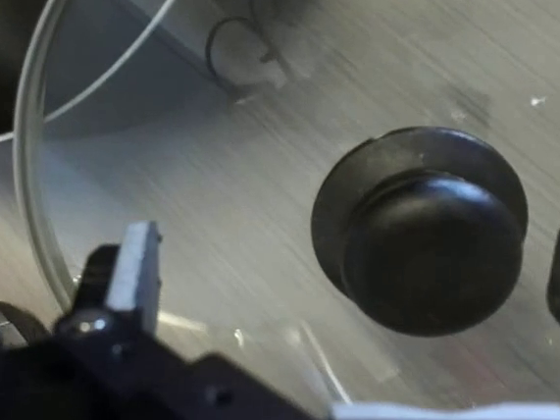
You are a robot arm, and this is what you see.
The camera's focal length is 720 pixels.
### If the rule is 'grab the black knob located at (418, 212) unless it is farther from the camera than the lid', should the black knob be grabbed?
Yes.

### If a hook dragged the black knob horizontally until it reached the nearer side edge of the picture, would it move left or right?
Right.

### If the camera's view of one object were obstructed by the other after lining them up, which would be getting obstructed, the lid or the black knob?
The lid.

